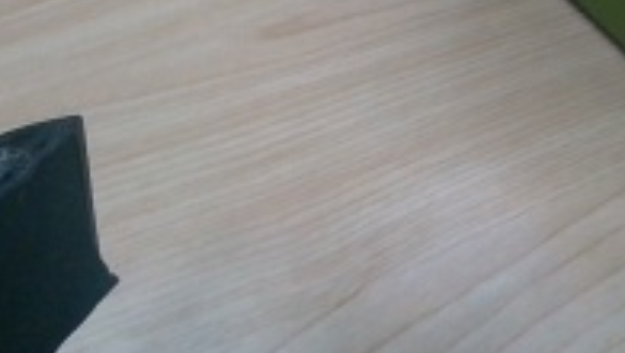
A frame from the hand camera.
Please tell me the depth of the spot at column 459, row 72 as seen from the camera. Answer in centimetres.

20.6 cm.

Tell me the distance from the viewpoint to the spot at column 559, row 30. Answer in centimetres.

21.6 cm.

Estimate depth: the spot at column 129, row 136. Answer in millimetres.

196 mm.

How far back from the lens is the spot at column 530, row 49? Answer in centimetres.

21.2 cm.

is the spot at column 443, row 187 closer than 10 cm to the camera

No.

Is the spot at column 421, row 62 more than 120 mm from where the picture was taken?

Yes.

